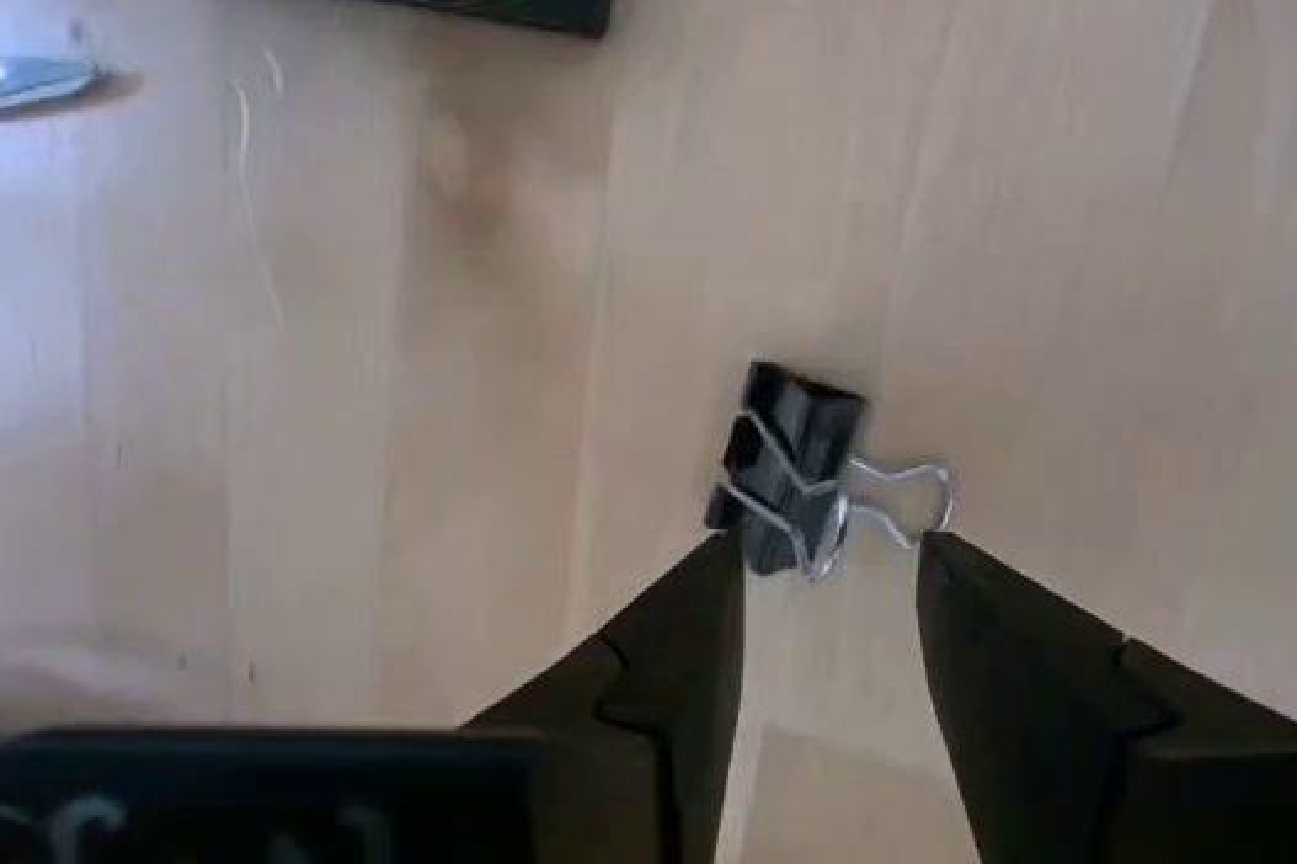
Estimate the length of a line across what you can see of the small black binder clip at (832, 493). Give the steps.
Real span ≈ 3.4 cm
Edge pixels: (806, 574), (864, 401)
Span in the image = sqrt((864 - 806)^2 + (574 - 401)^2) = 182 px
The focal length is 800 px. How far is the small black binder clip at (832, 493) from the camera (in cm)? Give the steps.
Distance from the camera = focal length * real span / span in the image = 800 * 3.4 / 182 = 14.9 cm
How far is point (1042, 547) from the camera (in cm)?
13.6
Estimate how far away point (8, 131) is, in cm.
19.4
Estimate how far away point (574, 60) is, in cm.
14.9
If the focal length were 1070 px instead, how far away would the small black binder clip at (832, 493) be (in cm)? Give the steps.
Distance from the camera = focal length * real span / span in the image = 1070 * 3.4 / 182 = 20.0 cm
